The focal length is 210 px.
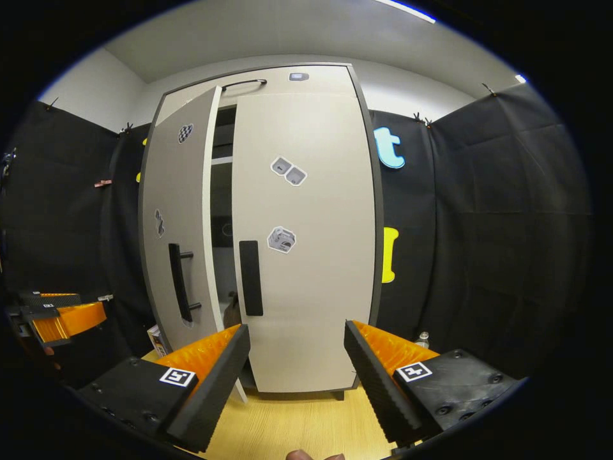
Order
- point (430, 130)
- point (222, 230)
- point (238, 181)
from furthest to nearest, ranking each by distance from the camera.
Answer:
point (430, 130)
point (222, 230)
point (238, 181)

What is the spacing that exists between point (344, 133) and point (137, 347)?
1.518 metres

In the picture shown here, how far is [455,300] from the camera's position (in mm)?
800

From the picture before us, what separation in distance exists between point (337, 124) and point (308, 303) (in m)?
0.396

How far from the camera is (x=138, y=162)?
0.814 metres

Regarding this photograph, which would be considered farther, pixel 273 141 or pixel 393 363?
pixel 273 141

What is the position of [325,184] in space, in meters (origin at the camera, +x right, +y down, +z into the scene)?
(0.034, -0.091, 0.355)

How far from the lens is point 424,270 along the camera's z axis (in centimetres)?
101.7

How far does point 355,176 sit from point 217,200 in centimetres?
50.9

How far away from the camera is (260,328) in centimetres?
35.5

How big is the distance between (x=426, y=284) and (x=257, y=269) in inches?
42.69

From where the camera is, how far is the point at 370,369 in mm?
79

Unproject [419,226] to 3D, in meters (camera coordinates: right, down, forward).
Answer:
(0.626, -0.025, 1.012)

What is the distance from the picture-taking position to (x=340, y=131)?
0.356m

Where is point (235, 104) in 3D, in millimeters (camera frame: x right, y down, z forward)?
(-150, -321, 357)

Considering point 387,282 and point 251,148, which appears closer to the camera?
point 251,148

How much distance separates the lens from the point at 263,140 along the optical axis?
34.9 centimetres

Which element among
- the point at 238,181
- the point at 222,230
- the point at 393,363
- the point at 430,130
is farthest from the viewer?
the point at 430,130

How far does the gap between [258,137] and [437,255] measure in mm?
1116

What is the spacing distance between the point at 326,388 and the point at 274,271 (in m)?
0.395

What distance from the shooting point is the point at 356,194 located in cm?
35.9

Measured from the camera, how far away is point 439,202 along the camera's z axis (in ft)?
3.242
